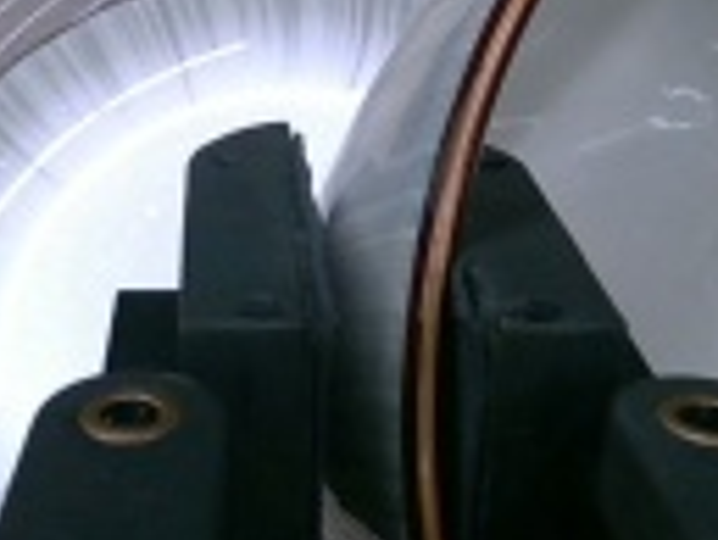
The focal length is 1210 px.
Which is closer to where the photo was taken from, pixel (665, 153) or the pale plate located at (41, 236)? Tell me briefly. Pixel (665, 153) is the nearer one.
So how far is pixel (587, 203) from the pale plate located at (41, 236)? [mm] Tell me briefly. Looks like 202 mm.
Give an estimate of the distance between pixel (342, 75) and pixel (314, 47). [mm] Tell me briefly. 11 mm
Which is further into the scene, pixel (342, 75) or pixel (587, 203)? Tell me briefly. Pixel (342, 75), it's more distant.
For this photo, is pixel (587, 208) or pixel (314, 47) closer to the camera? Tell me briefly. Closer: pixel (587, 208)
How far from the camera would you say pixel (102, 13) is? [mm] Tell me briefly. Depth: 328 mm.
